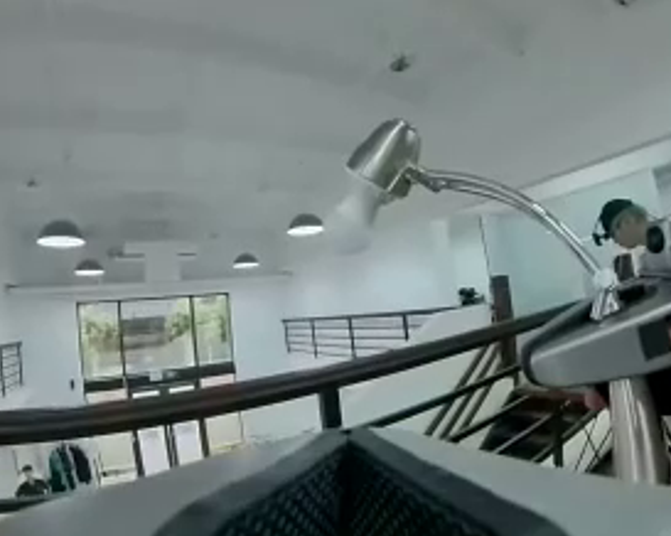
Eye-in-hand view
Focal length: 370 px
Input: Range to the surface at [183, 45], in metres?
Output: Approximately 3.10 metres
Input: What's the 3D distance the surface at [153, 303] to the surface at [524, 175], in metres?
Output: Approximately 7.82 metres
Input: How far does the surface at [178, 247] sit from the surface at [568, 20], in metres?
Output: Approximately 7.18 metres
Input: How much is the distance from the surface at [183, 45] to the surface at [637, 461], in metres?
Output: Approximately 4.06 metres
